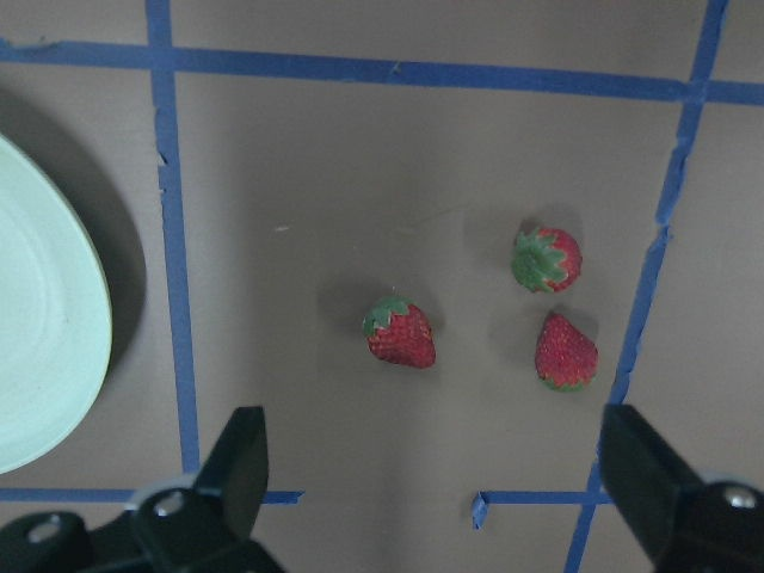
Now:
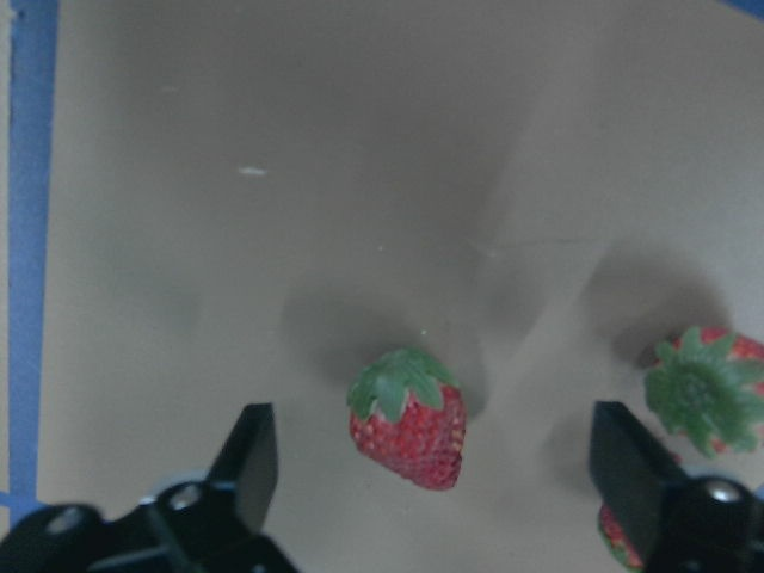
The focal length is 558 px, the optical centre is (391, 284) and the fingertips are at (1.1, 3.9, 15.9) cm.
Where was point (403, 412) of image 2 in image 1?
[390, 321]
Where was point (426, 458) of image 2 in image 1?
[410, 342]
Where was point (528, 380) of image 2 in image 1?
[459, 297]
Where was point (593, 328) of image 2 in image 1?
[479, 255]
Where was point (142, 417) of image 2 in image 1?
[253, 395]
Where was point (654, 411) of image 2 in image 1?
[520, 283]
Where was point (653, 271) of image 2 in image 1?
[491, 213]
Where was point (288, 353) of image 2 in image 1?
[325, 324]
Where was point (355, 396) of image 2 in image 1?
[366, 326]
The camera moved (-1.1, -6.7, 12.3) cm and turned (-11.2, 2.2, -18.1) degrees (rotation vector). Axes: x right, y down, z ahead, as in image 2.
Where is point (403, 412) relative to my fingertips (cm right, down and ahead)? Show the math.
Same point in image 1: (390, 321)
Lens distortion: small
With the camera's turn undone = (390, 321) rotated by (11.2, -2.2, 18.1) degrees = (374, 208)
Disparity in y = 208 − 412 = -204 px
Pixels from centre = 208 − 284 = -76 px
Depth = (focal length × move down − pixels from centre × move ahead) ÷ disparity = (558 × (-6.7) − (-76) × 12.3) ÷ (-204) = (-3738.6 − (-934.8)) ÷ (-204) = -2803.8 ÷ (-204) = 13.7 cm
Right of the camera = (x − centre x) × depth ÷ focal length = (403 − 391) × 13.7 ÷ 558 = 0.3 cm
Down from the camera = (y − centre y) × depth ÷ focal length = (412 − 284) × 13.7 ÷ 558 = 3.1 cm
Offset = (right, down, depth) − fingertips = (0.3, 3.1, 13.7) − (1.1, 3.9, 15.9) = (-0.8, -0.8, -2.2) cm
Would the fingertips close on that exact spot? maybe
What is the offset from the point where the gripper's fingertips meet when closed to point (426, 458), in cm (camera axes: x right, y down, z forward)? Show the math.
Same point in image 1: (410, 342)
Lens distortion: small
With the camera's turn undone = (410, 342) rotated by (11.2, -2.2, 18.1) degrees = (387, 234)
Disparity in y = 234 − 458 = -224 px
Pixels from centre = 234 − 284 = -50 px
Depth = (focal length × move down − pixels from centre × move ahead) ÷ disparity = (558 × (-6.7) − (-50) × 12.3) ÷ (-224) = (-3738.6 − (-615)) ÷ (-224) = -3123.6 ÷ (-224) = 13.9 cm
Right of the camera = (x − centre x) × depth ÷ focal length = (426 − 391) × 13.9 ÷ 558 = 0.9 cm
Down from the camera = (y − centre y) × depth ÷ focal length = (458 − 284) × 13.9 ÷ 558 = 4.3 cm
Offset = (right, down, depth) − fingertips = (0.9, 4.3, 13.9) − (1.1, 3.9, 15.9) = (-0.2, 0.4, -2.0) cm
Would the fingertips close on that exact spot? yes
